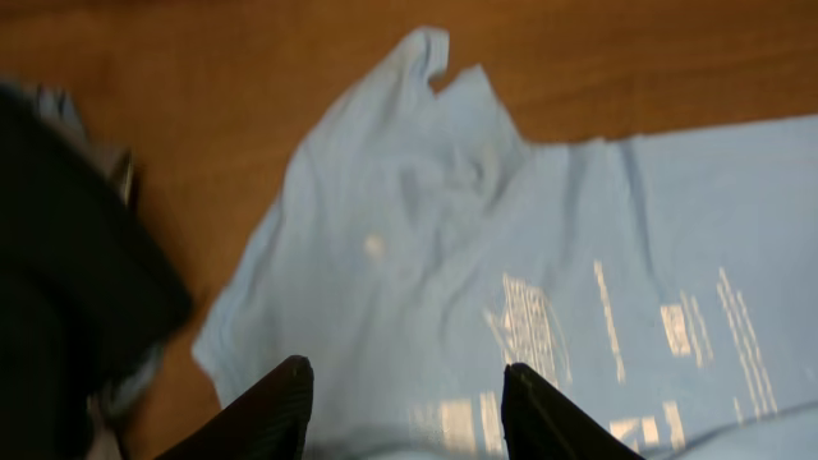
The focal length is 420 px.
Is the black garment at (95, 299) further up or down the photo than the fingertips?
up
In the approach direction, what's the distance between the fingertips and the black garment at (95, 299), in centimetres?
10.4
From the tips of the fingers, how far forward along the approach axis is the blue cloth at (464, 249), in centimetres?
23.0
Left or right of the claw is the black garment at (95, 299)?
left
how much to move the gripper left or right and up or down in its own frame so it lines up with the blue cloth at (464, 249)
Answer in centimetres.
4.4 to the right, 9.2 down
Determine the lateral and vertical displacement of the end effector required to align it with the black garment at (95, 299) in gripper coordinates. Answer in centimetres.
16.3 to the left, 5.3 down
